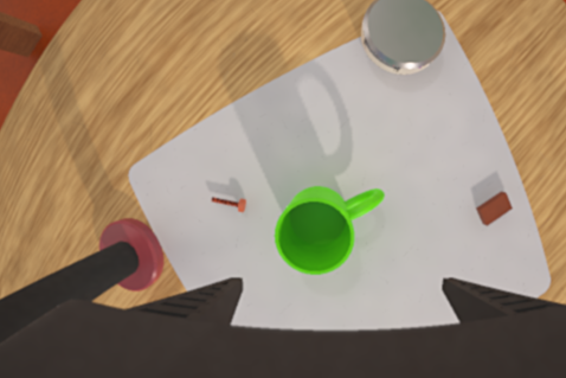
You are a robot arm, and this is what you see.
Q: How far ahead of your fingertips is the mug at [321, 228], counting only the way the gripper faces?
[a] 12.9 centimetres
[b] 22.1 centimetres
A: b
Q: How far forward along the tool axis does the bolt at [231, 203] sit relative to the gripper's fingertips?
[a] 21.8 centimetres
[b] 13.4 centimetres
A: a
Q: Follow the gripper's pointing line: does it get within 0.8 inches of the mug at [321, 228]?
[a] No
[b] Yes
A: a
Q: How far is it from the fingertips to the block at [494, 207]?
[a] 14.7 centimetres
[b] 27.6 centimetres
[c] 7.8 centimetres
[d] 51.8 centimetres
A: b
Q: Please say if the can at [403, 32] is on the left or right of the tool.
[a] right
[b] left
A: a
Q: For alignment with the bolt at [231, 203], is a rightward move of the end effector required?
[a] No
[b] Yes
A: a
